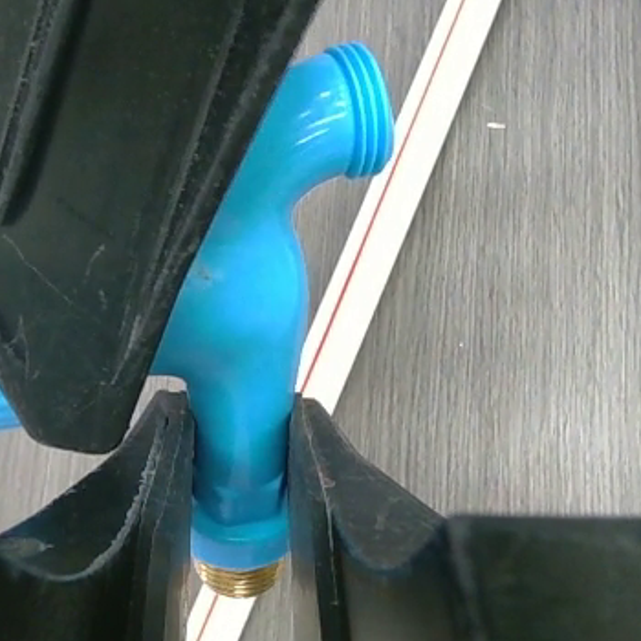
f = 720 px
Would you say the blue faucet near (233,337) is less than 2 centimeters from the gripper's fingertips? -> no
